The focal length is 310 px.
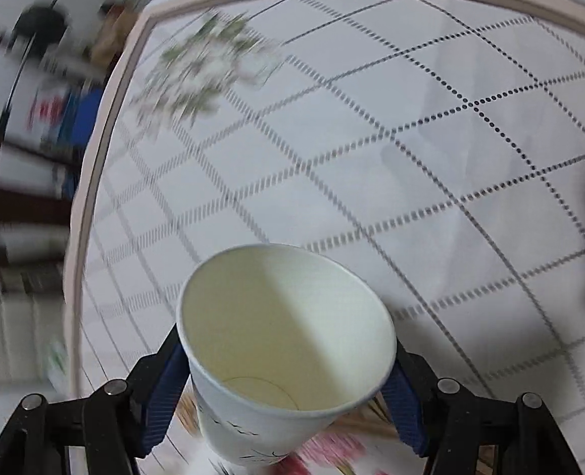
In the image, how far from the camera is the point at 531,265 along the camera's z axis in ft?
0.546

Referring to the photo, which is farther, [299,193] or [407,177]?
[299,193]

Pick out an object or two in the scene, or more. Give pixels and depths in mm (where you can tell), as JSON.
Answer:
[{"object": "paper cup", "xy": [285, 354]}, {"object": "bench", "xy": [430, 143], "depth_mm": 199}]

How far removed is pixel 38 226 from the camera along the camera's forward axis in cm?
75.7

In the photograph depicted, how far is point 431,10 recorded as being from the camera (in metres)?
0.195

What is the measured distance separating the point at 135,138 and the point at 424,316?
0.358 meters

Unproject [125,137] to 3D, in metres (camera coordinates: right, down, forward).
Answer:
(-0.211, -0.128, 0.337)

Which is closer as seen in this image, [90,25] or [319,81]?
[319,81]

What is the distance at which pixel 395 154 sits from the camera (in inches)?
8.28

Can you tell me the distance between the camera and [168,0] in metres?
0.332

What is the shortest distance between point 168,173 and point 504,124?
1.012 ft

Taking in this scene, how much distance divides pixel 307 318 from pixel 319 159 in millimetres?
144

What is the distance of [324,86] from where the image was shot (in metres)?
0.234

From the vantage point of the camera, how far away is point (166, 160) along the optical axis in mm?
300

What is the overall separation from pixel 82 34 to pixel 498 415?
6.715ft

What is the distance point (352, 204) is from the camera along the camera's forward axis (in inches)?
8.73

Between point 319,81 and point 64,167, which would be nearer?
point 319,81

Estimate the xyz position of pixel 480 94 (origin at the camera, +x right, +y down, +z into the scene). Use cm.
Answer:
(14.2, -10.8, 18.3)
